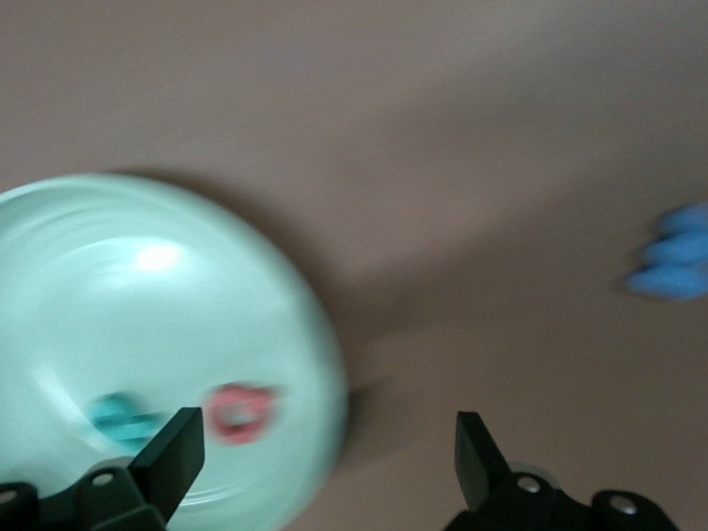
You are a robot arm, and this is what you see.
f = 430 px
Which direction, left or right, aligns the end effector with the red letter at pixel (241, 410)?
Answer:
I'd say left.
Does the end effector need a leftward or rightward shift to align with the teal letter at pixel (120, 418)?
Answer:
Should be left.
Compute the depth of the teal letter at pixel (120, 418) in camera coordinates. Give it in meters.
Answer:
The depth is 0.222 meters.
How much farther forward along the gripper's axis is the red letter at pixel (241, 410) than the fingertips? Give it in meters.
Answer:
0.051 meters ahead.
